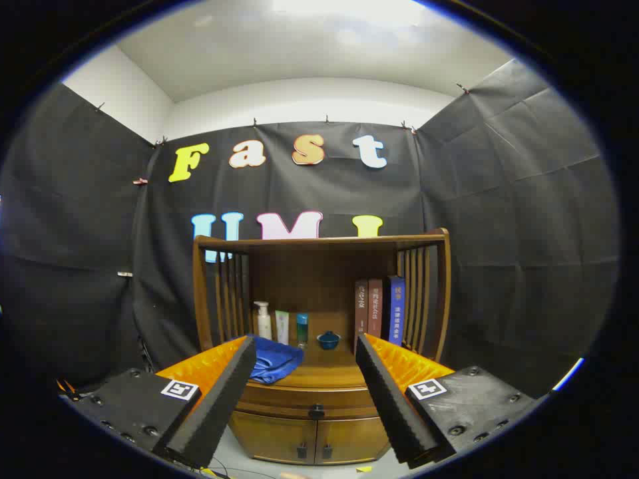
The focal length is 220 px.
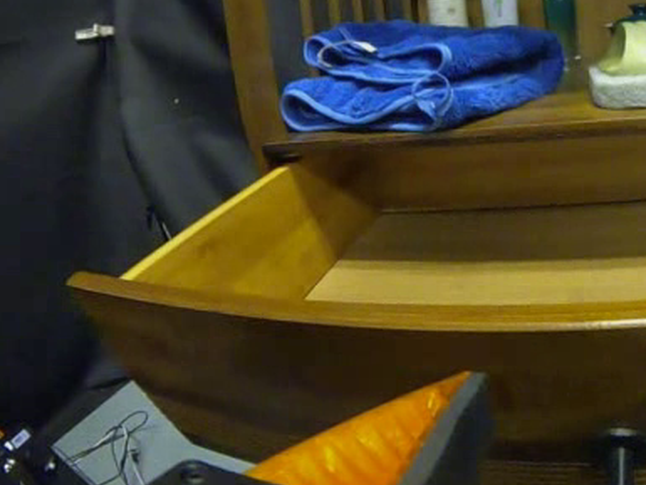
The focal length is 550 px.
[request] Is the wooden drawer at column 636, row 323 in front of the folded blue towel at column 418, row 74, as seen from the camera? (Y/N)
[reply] Y
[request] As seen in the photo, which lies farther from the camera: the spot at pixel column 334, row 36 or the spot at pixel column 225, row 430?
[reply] the spot at pixel column 334, row 36
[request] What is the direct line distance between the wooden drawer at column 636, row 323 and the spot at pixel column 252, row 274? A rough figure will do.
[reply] 11 inches
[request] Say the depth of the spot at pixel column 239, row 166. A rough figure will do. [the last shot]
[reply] 52 inches
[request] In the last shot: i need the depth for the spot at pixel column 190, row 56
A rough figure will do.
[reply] 48 inches
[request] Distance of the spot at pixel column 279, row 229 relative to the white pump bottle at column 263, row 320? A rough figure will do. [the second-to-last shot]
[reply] 24 inches
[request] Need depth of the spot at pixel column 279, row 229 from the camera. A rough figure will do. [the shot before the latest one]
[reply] 45 inches
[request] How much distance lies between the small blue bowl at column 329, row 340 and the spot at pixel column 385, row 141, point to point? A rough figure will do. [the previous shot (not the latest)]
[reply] 58 inches
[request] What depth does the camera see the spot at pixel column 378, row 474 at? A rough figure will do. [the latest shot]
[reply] 4 inches
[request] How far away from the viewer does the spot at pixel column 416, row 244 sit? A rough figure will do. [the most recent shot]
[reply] 18 inches
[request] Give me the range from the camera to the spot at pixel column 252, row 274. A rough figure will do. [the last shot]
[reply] 15 inches
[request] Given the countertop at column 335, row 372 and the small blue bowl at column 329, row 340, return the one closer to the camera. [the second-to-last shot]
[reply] the countertop
